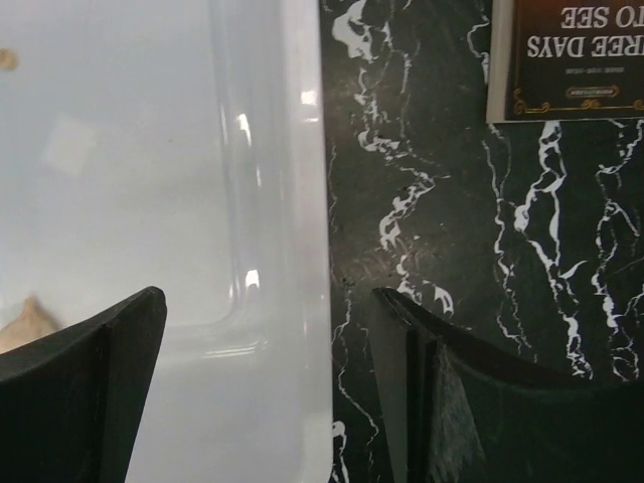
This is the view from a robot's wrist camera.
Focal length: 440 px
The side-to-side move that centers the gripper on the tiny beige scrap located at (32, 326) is 19 centimetres left.
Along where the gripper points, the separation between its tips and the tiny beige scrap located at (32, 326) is 9 centimetres.
